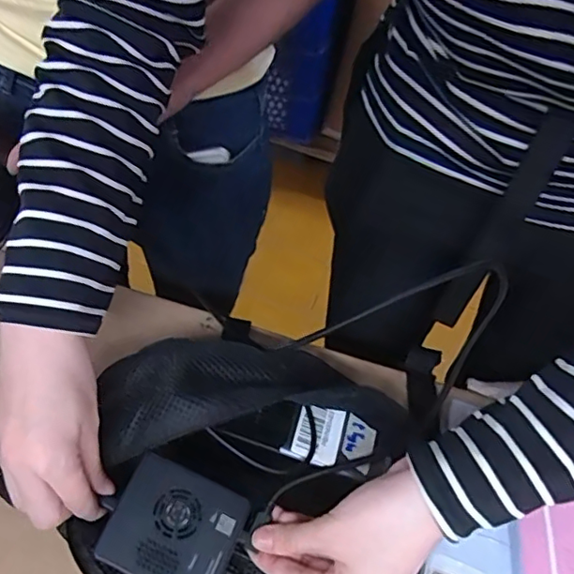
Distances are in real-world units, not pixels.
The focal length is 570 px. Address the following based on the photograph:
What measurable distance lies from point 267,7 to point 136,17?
13.9 centimetres

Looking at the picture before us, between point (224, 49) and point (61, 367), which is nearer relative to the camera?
point (61, 367)

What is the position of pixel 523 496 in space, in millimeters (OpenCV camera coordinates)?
(125, 113, 317)

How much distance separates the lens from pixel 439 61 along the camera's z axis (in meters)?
0.460

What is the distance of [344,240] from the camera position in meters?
0.636

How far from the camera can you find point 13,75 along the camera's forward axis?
1.653 ft

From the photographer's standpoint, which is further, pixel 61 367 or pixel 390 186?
pixel 390 186

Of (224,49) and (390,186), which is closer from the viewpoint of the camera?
(224,49)

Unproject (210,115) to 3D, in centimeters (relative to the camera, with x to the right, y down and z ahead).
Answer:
(-7.5, -16.0, 54.9)

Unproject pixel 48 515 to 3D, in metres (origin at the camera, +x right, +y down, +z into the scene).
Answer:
(-0.144, 0.139, 0.318)

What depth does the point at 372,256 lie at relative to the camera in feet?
1.933

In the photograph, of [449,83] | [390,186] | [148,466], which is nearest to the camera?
[148,466]

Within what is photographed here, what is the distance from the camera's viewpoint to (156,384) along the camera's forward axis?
14.64 inches

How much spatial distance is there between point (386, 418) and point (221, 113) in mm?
327

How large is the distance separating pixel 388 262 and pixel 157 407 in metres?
0.302

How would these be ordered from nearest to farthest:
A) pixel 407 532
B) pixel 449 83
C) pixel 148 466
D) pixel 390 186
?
1. pixel 407 532
2. pixel 148 466
3. pixel 449 83
4. pixel 390 186

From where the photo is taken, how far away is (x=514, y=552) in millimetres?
404

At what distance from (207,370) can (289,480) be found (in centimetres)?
9.1

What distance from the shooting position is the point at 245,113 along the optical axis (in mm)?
562

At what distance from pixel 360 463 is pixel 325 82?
1360mm

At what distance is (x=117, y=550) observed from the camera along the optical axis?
31.8cm

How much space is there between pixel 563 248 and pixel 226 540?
1.161 feet

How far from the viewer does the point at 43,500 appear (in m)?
0.314
